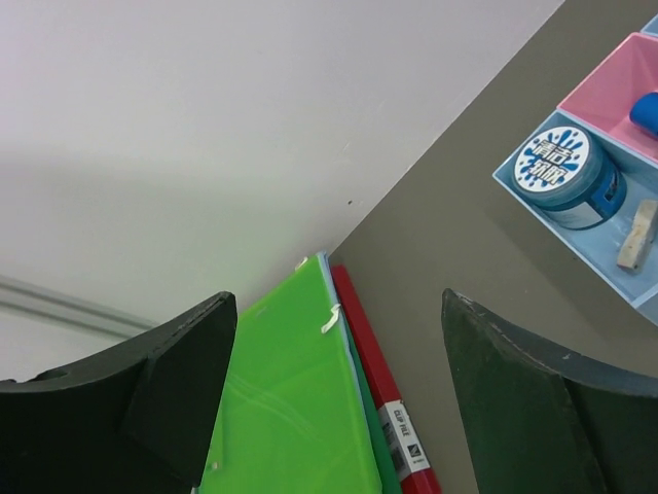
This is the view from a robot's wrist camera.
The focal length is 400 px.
The point at x=192, y=267 is at a depth of 0.58 m.
The photo places the point at x=43, y=341 at a depth of 0.51 m.
The point at x=624, y=218 lies at roughly 0.33 m from the camera.
The point at x=175, y=240 has a depth from the camera of 0.55 m.
Comparing the point at x=323, y=348 and the point at x=207, y=18, the more distant object is the point at x=323, y=348.
